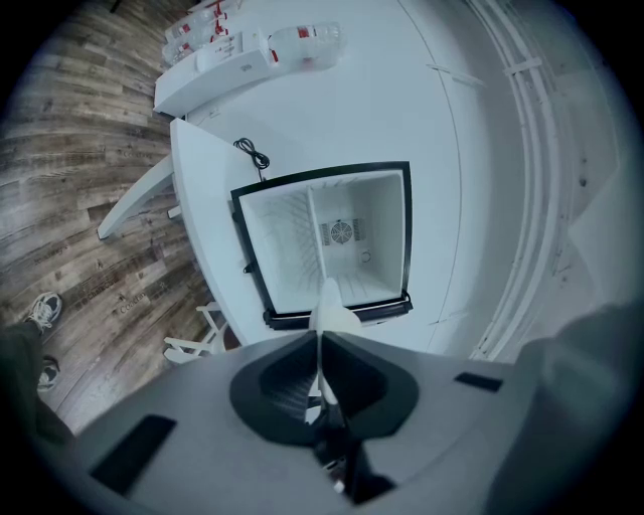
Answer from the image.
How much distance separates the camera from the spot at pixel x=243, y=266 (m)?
Maybe 0.403 metres.
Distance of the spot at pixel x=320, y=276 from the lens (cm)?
About 63.6 centimetres from the camera.
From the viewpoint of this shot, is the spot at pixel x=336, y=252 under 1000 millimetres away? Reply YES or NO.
YES
